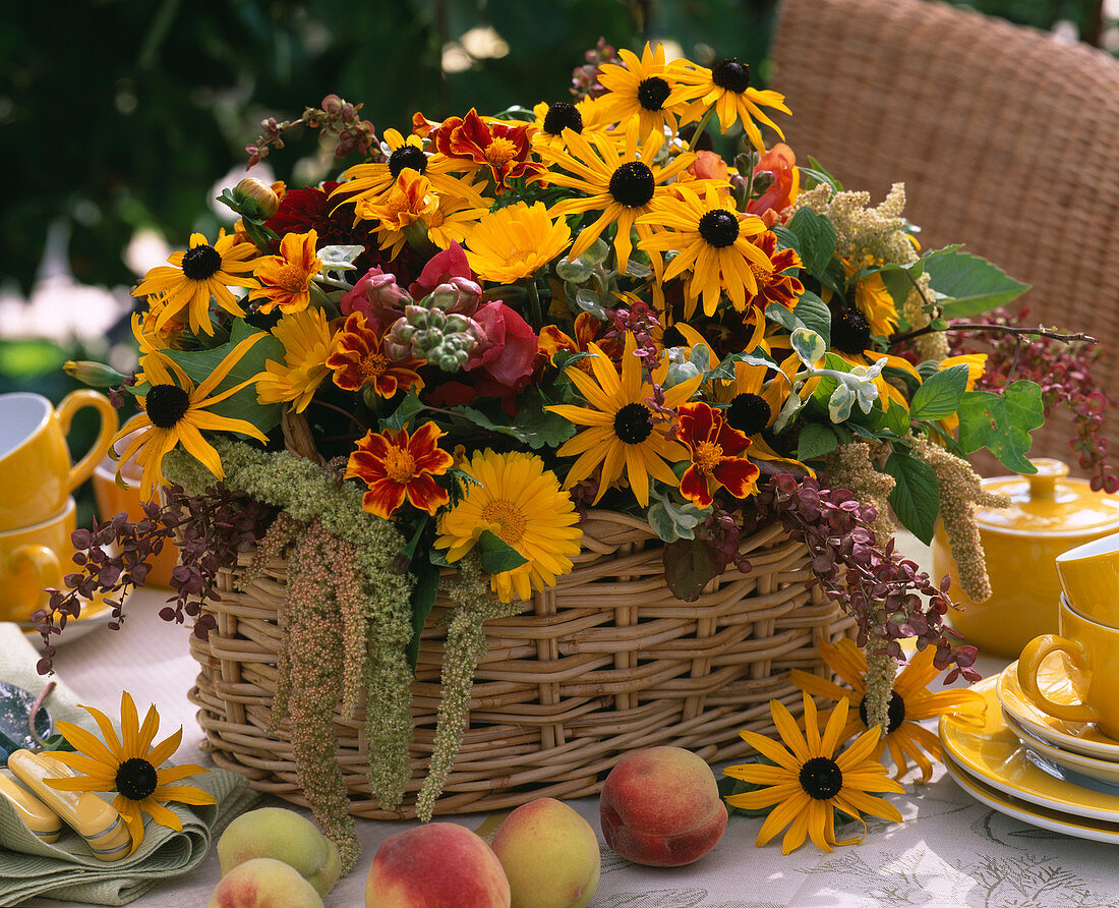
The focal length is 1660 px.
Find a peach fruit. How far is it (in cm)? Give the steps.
Location: (281, 845)
Opposite edges: (225, 830), (340, 864)
Apparent size = √((340 - 225)² + (864 - 830)²) = 120 px
True size ≈ 5.9 cm
Depth = focal length × true size / apparent size = 1660 × 5.9 / 120 = 81.6 cm
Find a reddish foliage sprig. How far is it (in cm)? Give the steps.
Location: (144, 541)
Opposite edges: (33, 619), (266, 507)
Apparent size = √((266 - 33)² + (619 - 507)²) = 259 px
True size ≈ 13.4 cm
Depth = focal length × true size / apparent size = 1660 × 13.4 / 259 = 85.9 cm
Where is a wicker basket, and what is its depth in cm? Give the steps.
Location: (552, 672)
Opposite edges: (203, 726), (852, 623)
Apparent size = √((852 - 203)² + (726 - 623)²) = 657 px
True size ≈ 35.7 cm
Depth = focal length × true size / apparent size = 1660 × 35.7 / 657 = 90.2 cm
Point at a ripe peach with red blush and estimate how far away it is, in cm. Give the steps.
Location: (661, 807)
Opposite edges: (601, 797), (725, 819)
Apparent size = √((725 - 601)² + (819 - 797)²) = 126 px
True size ≈ 6.4 cm
Depth = focal length × true size / apparent size = 1660 × 6.4 / 126 = 84.3 cm
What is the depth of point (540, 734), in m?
0.901
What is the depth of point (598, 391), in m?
0.840
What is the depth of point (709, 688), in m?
0.926
